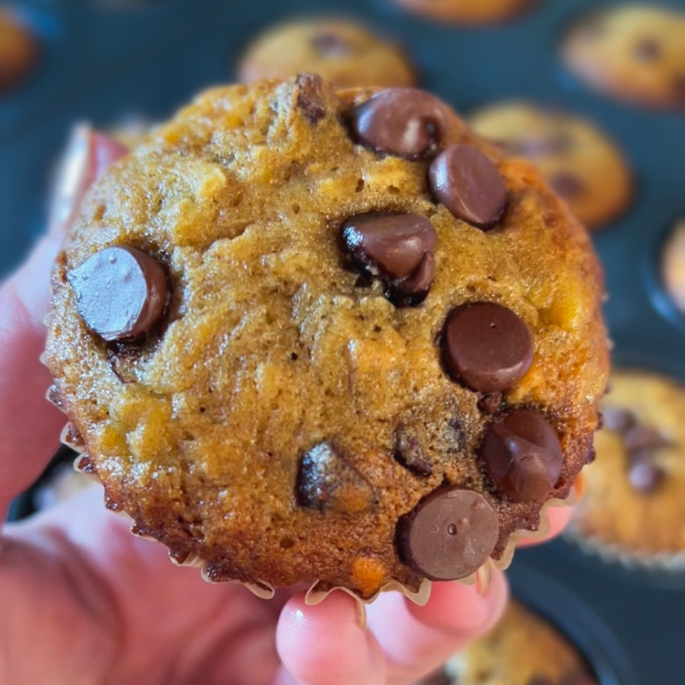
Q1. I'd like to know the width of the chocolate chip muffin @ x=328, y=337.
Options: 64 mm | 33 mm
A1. 64 mm

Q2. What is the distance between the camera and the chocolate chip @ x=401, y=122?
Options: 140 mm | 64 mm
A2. 140 mm

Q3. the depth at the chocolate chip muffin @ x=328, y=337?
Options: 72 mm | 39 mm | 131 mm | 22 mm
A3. 131 mm

